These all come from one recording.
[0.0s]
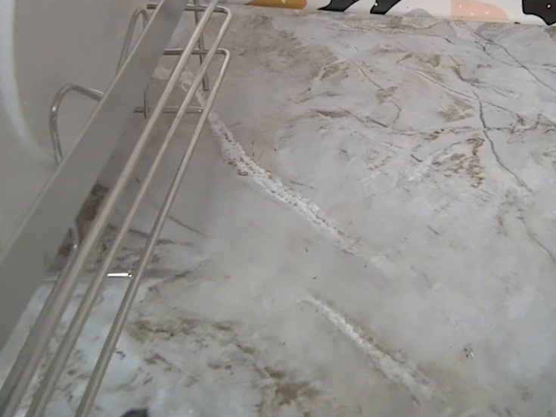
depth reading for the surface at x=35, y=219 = 13.0 centimetres
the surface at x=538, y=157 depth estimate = 28.2 centimetres
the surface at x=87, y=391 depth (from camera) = 22.5 centimetres
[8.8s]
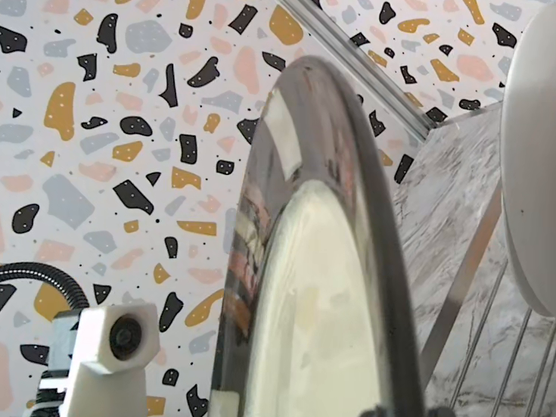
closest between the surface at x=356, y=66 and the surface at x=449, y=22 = the surface at x=449, y=22
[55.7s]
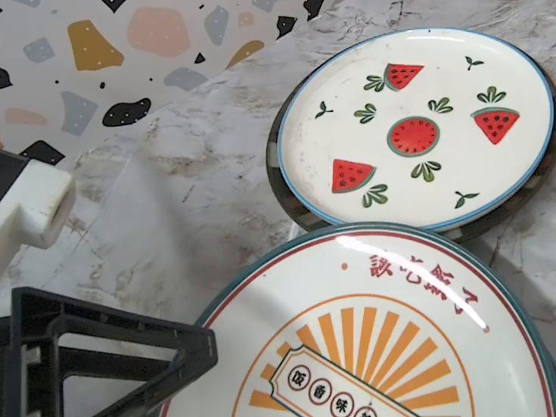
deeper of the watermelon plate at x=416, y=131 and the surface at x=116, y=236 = the surface at x=116, y=236
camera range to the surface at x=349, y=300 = 30.0 centimetres
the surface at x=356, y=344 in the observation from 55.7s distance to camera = 28.9 centimetres
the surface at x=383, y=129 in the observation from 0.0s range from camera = 31.7 centimetres
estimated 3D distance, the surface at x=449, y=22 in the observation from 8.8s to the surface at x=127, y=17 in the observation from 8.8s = 48.5 centimetres
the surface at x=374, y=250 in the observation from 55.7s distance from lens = 30.1 centimetres
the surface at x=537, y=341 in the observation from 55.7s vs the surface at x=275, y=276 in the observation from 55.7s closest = the surface at x=537, y=341 in the observation from 55.7s
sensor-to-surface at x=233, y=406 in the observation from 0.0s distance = 21.1 centimetres
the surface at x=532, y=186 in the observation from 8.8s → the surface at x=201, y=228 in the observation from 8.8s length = 63.9 centimetres
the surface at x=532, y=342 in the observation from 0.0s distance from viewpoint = 20.6 centimetres
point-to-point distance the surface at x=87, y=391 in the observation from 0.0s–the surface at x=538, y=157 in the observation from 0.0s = 25.0 centimetres
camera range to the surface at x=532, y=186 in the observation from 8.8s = 24.5 centimetres
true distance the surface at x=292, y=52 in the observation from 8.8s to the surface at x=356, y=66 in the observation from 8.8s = 11.6 centimetres
